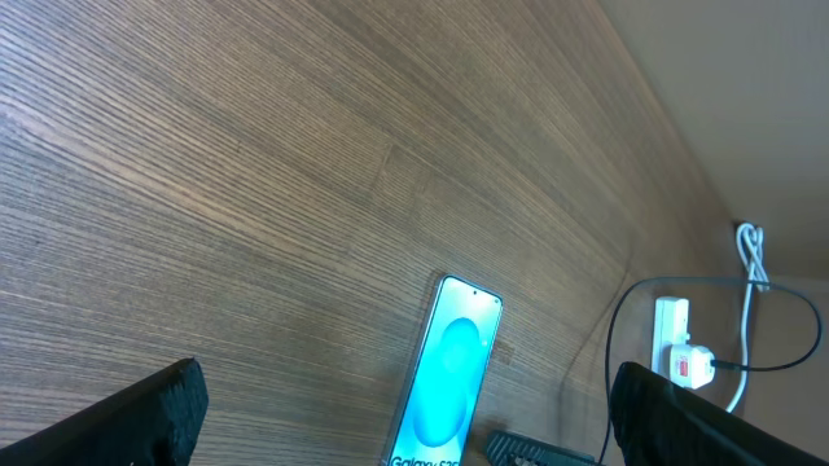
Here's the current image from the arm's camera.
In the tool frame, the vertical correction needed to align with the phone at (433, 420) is 179 mm down.
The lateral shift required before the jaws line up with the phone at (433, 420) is 14 mm to the right.
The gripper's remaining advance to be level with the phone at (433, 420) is 139 mm.
